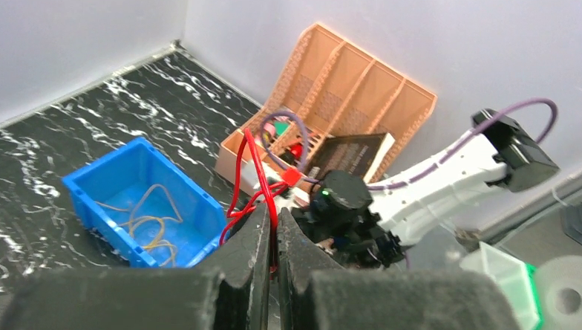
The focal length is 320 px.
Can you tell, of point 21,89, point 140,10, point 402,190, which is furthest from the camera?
point 140,10

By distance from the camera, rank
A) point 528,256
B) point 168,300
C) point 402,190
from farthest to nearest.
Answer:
point 528,256
point 402,190
point 168,300

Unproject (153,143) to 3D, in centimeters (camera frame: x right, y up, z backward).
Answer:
(-31.4, 4.8, -71.8)

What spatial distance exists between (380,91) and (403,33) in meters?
0.14

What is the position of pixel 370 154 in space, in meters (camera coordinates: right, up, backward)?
(0.159, 0.021, -0.655)

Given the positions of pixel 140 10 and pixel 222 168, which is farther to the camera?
pixel 140 10

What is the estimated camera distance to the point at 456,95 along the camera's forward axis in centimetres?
70.7

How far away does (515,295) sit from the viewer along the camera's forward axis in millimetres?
747

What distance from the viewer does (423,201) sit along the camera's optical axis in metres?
0.45

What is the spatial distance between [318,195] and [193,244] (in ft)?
1.03

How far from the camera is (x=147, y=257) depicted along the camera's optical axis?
0.45 meters

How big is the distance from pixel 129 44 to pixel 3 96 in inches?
12.53

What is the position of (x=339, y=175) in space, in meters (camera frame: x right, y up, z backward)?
(0.062, -0.014, -0.413)

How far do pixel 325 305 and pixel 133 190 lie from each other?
2.205 feet

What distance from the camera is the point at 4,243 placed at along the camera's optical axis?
493mm

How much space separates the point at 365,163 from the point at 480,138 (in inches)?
9.64

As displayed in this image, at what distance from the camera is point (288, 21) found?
799mm

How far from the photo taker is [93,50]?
0.74 metres

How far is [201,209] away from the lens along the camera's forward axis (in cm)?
57.6

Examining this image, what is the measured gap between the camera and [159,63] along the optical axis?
89.7cm

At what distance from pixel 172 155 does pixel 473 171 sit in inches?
23.02

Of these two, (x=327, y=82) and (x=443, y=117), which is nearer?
(x=443, y=117)
